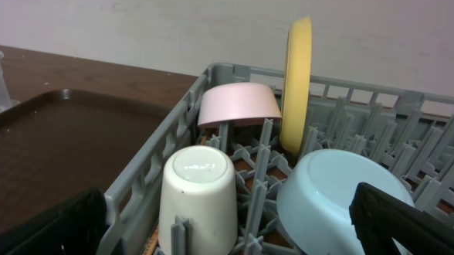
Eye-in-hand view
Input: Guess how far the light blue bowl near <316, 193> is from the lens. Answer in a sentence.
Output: It's about 20.5 centimetres away.
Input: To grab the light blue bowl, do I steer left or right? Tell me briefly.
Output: Hmm, right.
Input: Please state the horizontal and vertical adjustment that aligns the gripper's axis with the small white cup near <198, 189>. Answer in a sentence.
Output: You'd move 1.9 centimetres left and 5.5 centimetres down.
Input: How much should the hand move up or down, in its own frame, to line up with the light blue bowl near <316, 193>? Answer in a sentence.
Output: Move the gripper 7.3 centimetres down.
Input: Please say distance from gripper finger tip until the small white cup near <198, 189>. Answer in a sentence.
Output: That's about 9.3 centimetres.
